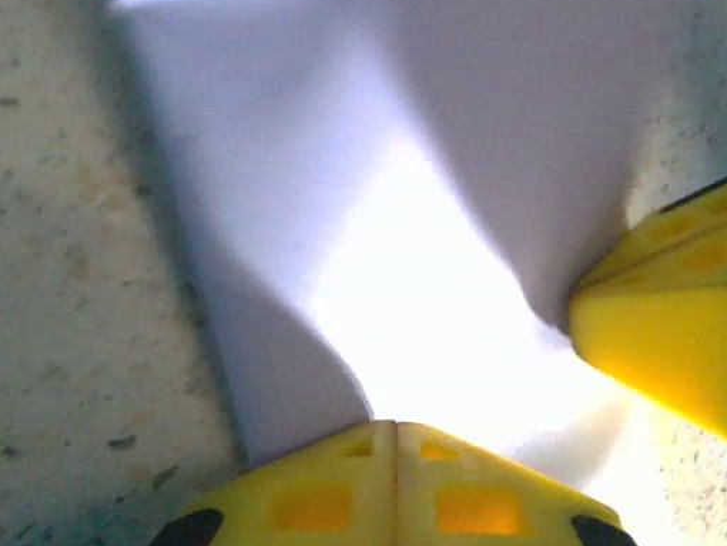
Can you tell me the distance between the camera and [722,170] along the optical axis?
0.526 feet

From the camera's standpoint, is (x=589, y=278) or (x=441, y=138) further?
(x=589, y=278)

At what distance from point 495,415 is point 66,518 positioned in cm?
7.4

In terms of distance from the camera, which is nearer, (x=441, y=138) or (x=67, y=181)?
(x=67, y=181)

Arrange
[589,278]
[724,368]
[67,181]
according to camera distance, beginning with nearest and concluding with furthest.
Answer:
[67,181] → [724,368] → [589,278]

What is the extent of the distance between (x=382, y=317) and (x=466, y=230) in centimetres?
2.4

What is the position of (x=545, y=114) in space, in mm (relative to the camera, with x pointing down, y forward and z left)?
(-34, 115, -39)

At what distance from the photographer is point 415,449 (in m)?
0.081

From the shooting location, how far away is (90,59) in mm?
70

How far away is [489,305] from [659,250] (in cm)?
4.1

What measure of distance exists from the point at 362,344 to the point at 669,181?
0.104m

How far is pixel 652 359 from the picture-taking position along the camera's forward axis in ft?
0.347

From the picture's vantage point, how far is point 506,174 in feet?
0.358

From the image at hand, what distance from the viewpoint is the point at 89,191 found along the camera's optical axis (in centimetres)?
7.0

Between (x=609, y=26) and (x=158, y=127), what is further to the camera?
(x=609, y=26)

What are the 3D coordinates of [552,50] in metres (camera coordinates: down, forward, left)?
(-0.048, 0.116, -0.041)

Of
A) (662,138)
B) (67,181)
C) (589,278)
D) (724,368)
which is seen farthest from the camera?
(662,138)

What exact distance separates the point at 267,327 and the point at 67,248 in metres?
0.028

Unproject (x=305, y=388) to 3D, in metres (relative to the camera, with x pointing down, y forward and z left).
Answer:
(0.018, 0.087, 0.009)

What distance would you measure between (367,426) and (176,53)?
0.061 meters

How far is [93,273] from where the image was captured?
71 millimetres

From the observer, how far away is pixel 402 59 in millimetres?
94

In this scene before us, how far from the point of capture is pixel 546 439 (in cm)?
11.9
